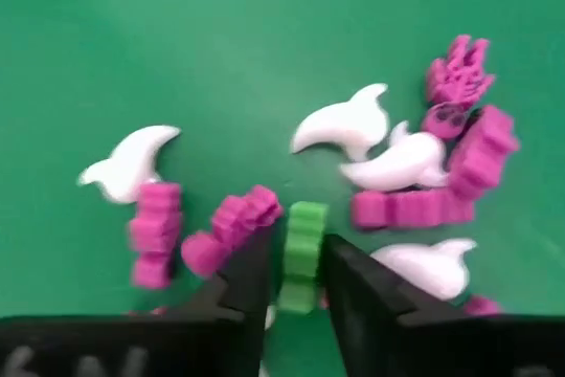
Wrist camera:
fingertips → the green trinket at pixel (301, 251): 1.2 centimeters
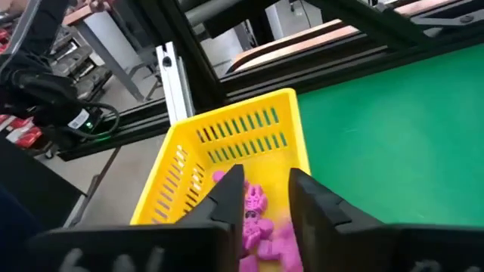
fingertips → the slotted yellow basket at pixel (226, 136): 10.4 centimeters
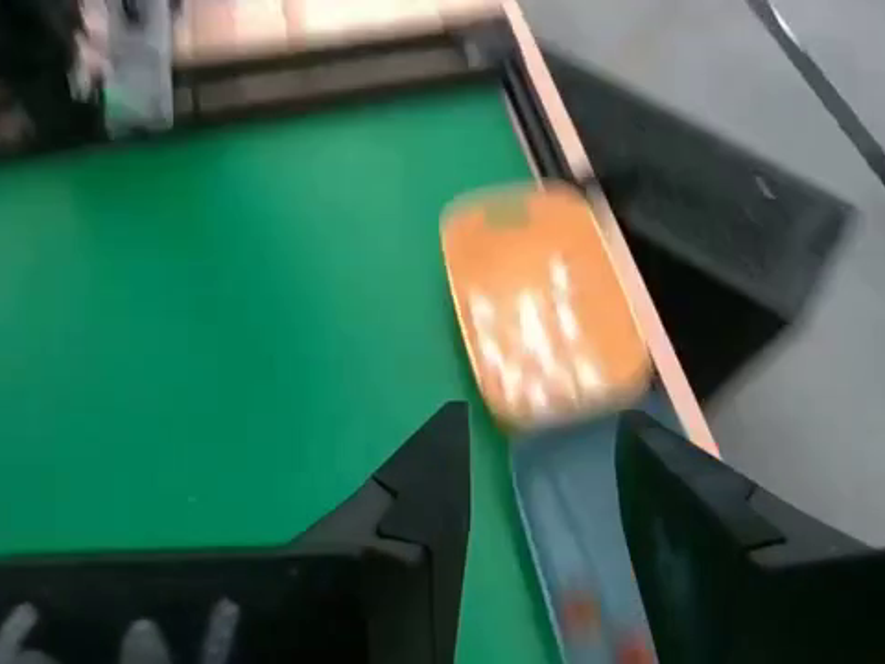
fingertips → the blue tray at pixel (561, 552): 26.8 centimeters
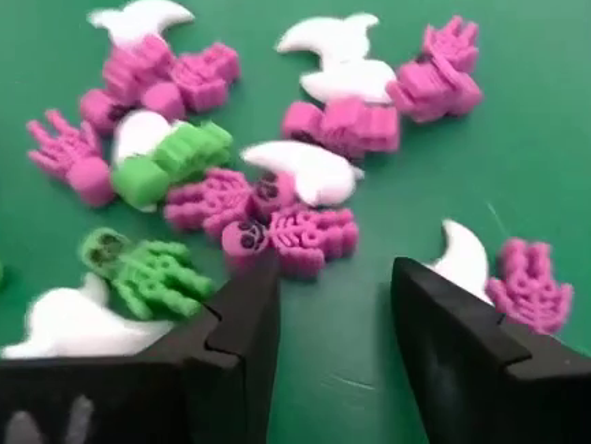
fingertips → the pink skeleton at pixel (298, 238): 1.6 centimeters
